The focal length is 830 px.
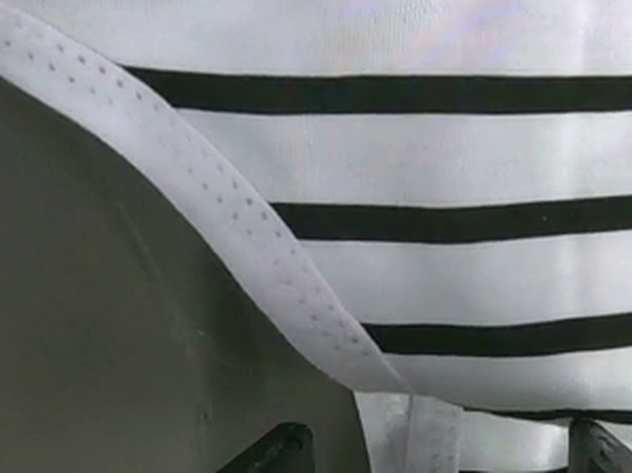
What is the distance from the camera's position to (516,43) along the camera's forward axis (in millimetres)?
119

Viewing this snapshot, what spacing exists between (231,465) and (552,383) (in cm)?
5.2

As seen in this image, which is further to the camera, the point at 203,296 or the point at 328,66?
the point at 203,296

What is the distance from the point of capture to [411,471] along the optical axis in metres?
0.157

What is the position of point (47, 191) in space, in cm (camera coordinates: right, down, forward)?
(-4.6, -0.7, 15.2)

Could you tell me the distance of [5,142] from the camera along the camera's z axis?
151mm

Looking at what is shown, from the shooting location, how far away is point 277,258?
0.126 meters

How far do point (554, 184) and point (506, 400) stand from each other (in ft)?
0.116

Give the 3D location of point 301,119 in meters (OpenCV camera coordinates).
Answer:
(-0.002, -0.016, 0.122)

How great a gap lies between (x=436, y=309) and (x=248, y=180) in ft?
0.111

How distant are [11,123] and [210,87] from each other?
44 mm

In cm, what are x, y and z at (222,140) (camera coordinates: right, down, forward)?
(-1.3, -1.4, 12.6)

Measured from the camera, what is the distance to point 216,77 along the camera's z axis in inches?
4.90

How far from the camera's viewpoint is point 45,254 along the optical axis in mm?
152

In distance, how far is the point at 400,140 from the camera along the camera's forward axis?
121mm

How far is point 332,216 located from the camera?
4.88 inches

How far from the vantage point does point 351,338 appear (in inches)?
4.99

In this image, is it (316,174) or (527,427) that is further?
(527,427)

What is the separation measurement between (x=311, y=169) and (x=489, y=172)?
0.026 metres

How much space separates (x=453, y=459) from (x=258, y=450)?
0.160 ft

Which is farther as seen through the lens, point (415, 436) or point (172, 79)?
point (415, 436)
